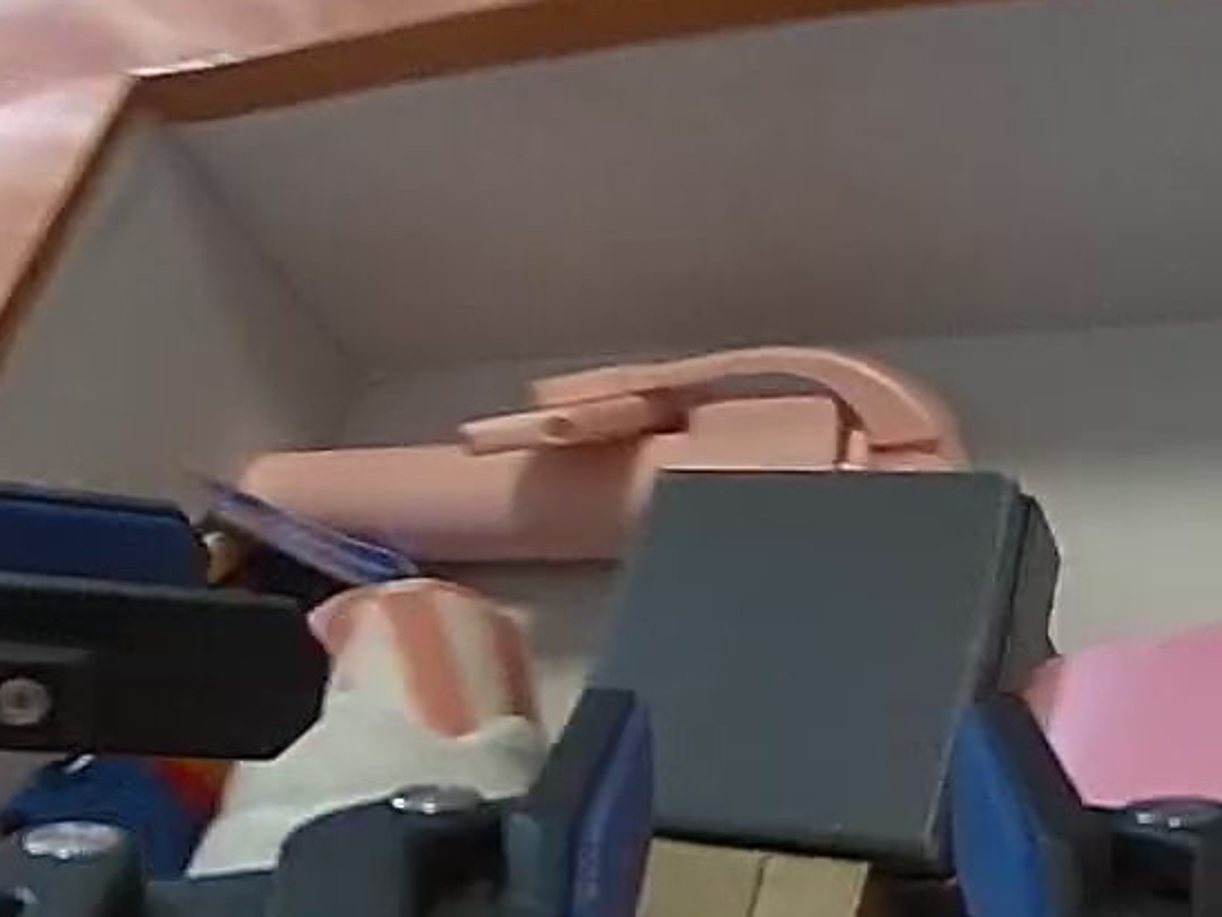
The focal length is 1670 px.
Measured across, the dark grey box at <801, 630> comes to 2.9 inches.
